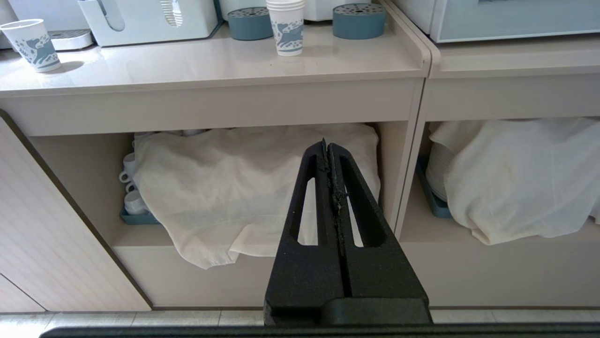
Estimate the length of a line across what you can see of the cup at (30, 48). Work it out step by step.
Real size ≈ 10.5 cm
Edge pixels: (20, 21), (40, 71)
Size in the image = √((40 − 20)² + (71 − 21)²) = 54 px
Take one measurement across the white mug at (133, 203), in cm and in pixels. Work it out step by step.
Real size ≈ 7.3 cm
Edge pixels: (128, 193), (139, 214)
Size in the image = √((139 − 128)² + (214 − 193)²) = 24 px
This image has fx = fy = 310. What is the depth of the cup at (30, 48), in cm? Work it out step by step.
Distance = focal length × real size ÷ size in the image = 310 × 10.5 ÷ 54 = 60.3 cm
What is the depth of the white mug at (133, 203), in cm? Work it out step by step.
Distance = focal length × real size ÷ size in the image = 310 × 7.3 ÷ 24 = 94.3 cm
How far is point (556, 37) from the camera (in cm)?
61.1
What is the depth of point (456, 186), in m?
0.80
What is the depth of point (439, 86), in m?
0.54
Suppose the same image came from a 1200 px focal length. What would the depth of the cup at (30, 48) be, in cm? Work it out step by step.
Distance = focal length × real size ÷ size in the image = 1200 × 10.5 ÷ 54 = 233.3 cm
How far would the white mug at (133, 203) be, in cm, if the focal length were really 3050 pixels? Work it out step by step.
Distance = focal length × real size ÷ size in the image = 3050 × 7.3 ÷ 24 = 927.7 cm
